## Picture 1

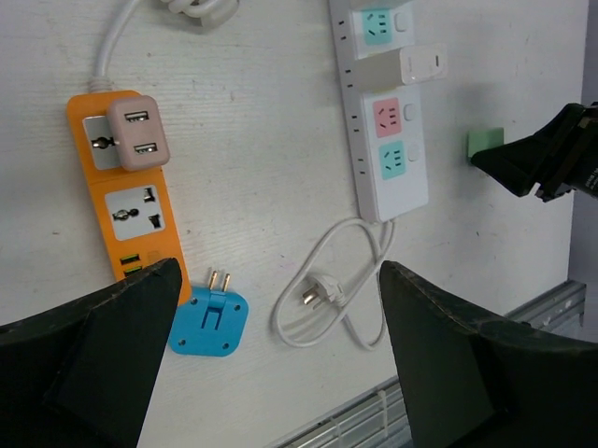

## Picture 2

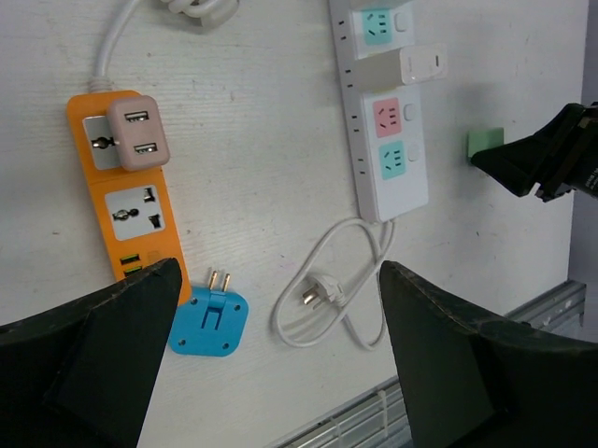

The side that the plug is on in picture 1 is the left.
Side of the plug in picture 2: left.
